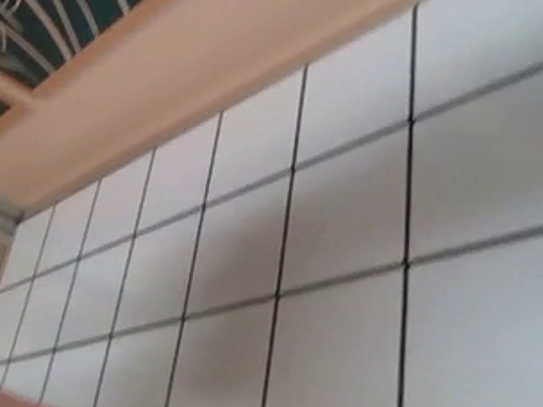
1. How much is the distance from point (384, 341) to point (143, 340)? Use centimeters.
23.8 cm
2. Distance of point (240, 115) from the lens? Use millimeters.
614 mm
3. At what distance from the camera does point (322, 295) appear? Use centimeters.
44.6 cm
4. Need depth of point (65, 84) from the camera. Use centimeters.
69.0 cm
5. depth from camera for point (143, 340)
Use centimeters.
56.4 cm
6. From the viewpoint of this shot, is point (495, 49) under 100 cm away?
Yes
